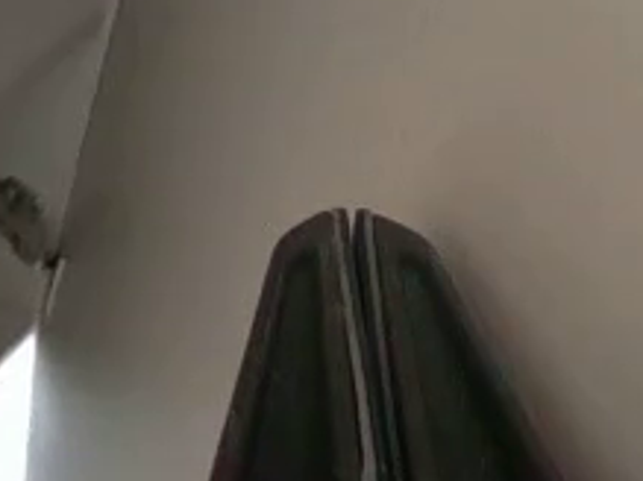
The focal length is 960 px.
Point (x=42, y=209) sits 54.1 cm from the camera.
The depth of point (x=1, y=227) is 55.7 cm.
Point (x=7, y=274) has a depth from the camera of 57.8 cm.
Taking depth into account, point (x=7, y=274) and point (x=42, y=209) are 6.3 cm apart.
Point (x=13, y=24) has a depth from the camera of 41.8 cm.
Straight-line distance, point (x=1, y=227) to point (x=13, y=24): 17.3 cm.
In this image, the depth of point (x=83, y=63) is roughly 47.8 cm.
